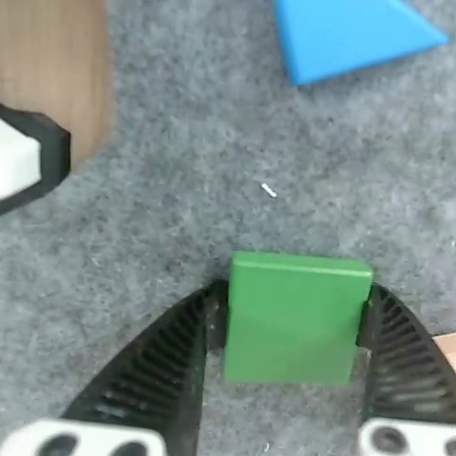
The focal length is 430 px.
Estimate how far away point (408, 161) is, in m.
0.116
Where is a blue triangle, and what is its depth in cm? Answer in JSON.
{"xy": [351, 34], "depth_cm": 9.5}
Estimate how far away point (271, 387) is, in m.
0.137
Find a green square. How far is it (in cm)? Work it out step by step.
Location: (294, 317)
Endpoints: (228, 316), (360, 324)
Size in the image = √((360 - 228)² + (324 - 316)²) = 132 px
Actual size ≈ 3.6 cm
Depth = focal length × actual size / size in the image = 430 × 3.6 / 132 = 11.7 cm
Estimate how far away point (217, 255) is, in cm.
12.2
